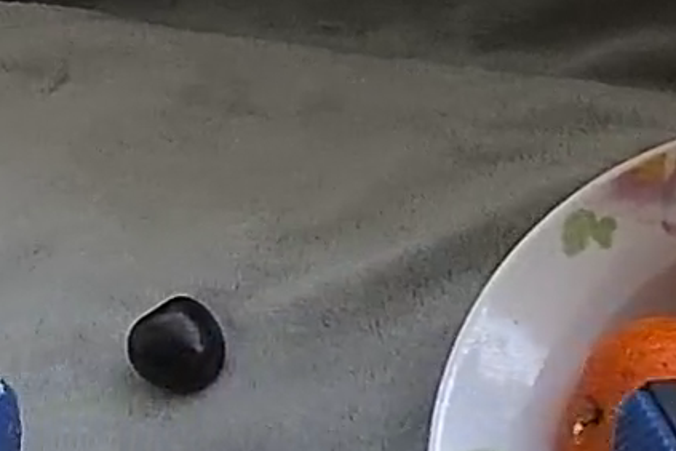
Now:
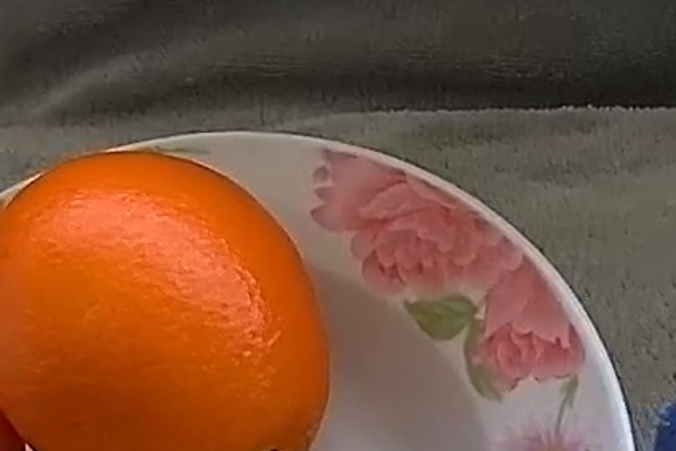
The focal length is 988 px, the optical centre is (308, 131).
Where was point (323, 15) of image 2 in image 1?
out of view
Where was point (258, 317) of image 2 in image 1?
out of view
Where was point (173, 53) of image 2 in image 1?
out of view
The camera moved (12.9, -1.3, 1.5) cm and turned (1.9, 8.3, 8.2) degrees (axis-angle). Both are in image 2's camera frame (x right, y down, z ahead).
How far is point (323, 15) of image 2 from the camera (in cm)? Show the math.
In image 1: out of view, so can't triangulate
Depth ≈ 27.7 cm
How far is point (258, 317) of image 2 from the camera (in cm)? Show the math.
In image 1: out of view, so can't triangulate
Depth ≈ 16.4 cm
